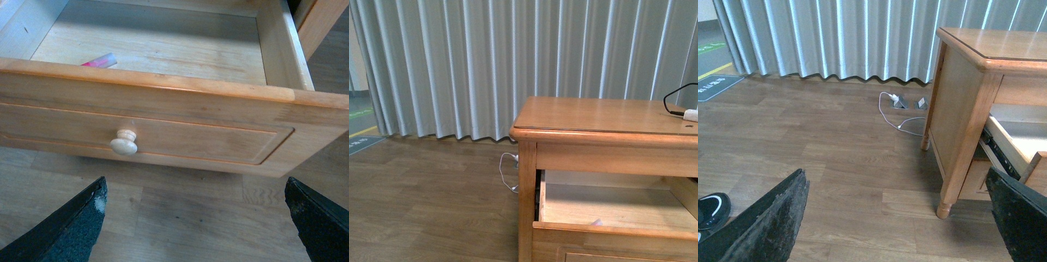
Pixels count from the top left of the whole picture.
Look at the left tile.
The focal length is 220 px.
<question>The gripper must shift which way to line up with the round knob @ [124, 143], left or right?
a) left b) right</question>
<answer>a</answer>
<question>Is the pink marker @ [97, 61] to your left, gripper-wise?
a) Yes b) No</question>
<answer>a</answer>
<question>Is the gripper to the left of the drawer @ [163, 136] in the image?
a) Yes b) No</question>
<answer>b</answer>
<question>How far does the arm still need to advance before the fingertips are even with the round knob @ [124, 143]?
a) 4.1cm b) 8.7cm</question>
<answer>b</answer>
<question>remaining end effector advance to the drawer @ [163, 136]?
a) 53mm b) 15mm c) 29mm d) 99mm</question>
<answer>d</answer>
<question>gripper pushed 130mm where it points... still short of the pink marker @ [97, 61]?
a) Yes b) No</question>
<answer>a</answer>
